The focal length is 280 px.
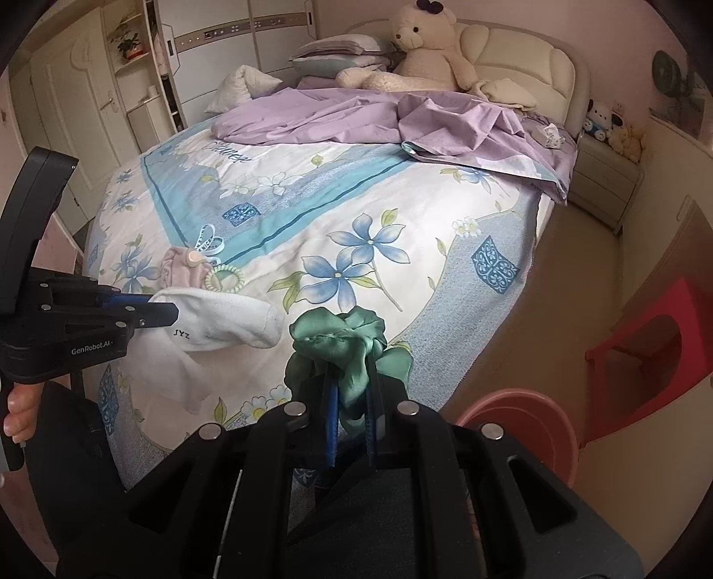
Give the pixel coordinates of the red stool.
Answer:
[646,352]

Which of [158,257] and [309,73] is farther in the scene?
[309,73]

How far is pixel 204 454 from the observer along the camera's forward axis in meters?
0.06

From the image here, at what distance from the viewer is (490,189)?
21.33 inches

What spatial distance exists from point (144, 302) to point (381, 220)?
14.91 inches

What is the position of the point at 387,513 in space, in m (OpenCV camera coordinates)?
(0.031, 0.189, 0.171)

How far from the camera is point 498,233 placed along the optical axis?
49.6cm

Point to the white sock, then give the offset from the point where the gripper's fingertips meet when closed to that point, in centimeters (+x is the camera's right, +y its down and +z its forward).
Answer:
(223, 323), offset (-10.0, -0.9, 6.7)

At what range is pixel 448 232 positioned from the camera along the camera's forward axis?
458 mm

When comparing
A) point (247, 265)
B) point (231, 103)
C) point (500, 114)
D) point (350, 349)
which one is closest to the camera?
point (350, 349)

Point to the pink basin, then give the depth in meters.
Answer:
(520, 422), 0.407 meters

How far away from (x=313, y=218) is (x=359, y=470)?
41.0cm

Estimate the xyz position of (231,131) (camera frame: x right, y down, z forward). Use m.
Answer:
(-0.484, -0.633, 0.906)

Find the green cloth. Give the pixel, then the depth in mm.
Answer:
[342, 347], 110 mm

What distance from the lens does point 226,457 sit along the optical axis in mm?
62

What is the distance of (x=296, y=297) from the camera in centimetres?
35.3

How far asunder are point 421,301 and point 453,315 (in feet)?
0.23

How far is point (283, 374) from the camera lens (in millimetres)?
304

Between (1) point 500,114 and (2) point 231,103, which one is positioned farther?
(2) point 231,103

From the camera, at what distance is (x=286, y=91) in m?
1.00

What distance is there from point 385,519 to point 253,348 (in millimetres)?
237

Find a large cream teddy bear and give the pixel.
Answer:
(424, 48)
